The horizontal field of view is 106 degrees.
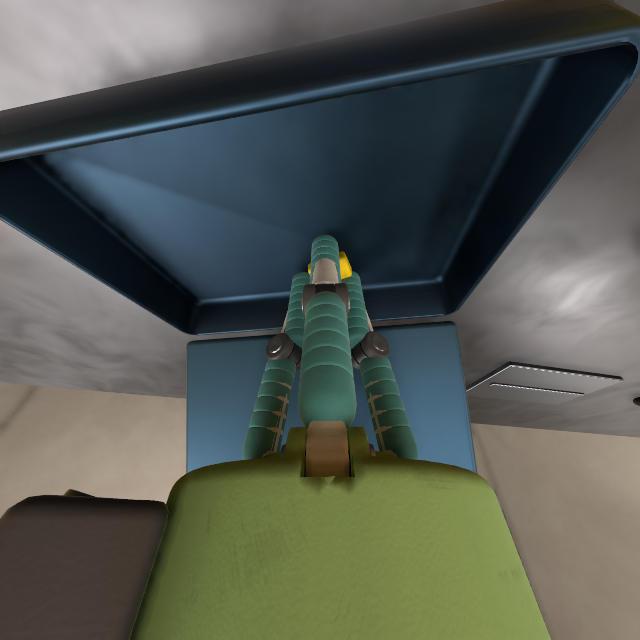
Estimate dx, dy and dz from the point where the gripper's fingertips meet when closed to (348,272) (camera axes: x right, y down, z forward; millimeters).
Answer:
(12, -5, 0)

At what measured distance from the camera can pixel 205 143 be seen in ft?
0.277

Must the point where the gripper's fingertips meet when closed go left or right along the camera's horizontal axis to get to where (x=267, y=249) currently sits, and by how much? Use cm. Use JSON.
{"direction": "left", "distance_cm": 3.2}

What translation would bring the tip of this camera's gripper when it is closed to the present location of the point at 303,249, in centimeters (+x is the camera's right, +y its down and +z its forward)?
(-1.2, -1.8, 0.1)

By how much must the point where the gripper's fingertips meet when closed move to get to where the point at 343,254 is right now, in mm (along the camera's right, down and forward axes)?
(9, -14, -4)

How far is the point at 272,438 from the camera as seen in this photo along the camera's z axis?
0.089m

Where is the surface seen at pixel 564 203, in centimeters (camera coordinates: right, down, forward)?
(12.7, -6.0, 12.4)

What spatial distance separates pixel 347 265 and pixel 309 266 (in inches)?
0.82

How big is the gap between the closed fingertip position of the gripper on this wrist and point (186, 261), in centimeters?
8.2

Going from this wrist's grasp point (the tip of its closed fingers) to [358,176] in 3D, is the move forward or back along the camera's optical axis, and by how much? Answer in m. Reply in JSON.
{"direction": "back", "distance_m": 0.035}

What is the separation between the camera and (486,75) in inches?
2.76

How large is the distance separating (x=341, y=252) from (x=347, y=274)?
0.040 feet

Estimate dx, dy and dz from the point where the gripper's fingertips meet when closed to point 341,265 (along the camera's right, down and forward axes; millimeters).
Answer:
(8, -8, -4)

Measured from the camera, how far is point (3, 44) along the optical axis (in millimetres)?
84

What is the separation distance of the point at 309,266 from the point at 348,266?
0.021 m

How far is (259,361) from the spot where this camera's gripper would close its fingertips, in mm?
68

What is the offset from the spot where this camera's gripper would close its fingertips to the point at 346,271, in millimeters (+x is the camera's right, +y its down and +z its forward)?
(11, -6, -1)

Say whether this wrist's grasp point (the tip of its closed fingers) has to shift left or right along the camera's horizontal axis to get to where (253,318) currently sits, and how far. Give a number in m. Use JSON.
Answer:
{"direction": "left", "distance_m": 0.049}

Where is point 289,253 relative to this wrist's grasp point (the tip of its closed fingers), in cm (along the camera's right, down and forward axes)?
(-2.0, -1.7, 0.3)

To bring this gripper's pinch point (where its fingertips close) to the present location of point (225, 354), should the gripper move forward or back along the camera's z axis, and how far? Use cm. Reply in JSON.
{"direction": "forward", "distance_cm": 2.8}
